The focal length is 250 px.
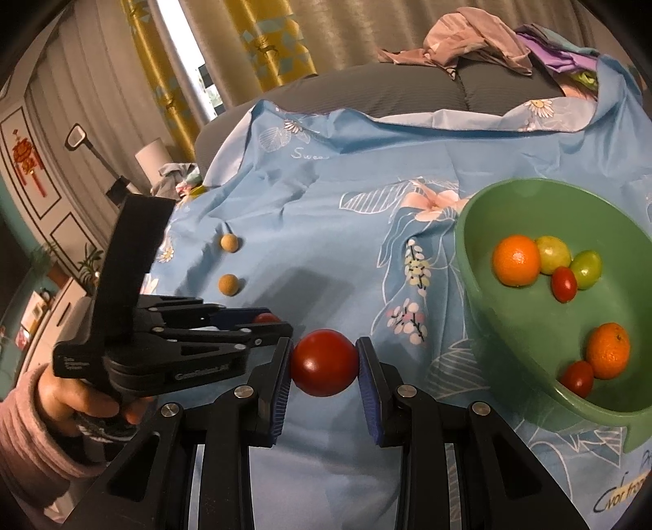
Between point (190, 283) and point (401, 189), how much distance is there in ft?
0.954

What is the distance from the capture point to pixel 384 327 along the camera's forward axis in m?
0.187

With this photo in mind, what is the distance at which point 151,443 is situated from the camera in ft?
0.162

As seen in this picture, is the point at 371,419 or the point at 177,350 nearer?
the point at 371,419

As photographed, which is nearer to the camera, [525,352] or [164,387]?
[525,352]

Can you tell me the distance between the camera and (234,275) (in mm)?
288

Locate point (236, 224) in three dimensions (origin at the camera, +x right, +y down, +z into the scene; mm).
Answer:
(-137, -86, 364)

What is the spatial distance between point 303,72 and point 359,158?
0.688 meters

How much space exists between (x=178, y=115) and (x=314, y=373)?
133.7 cm

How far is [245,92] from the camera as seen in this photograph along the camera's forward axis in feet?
2.657

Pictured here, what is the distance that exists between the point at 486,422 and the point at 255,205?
1.303 ft

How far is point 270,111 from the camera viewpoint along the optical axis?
502 mm

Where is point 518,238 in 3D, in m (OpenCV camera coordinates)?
(0.156, -0.033, 0.156)

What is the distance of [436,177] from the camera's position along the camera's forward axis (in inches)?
12.32

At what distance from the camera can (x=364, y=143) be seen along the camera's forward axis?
48.4 cm

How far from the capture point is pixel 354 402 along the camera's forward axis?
0.493 ft
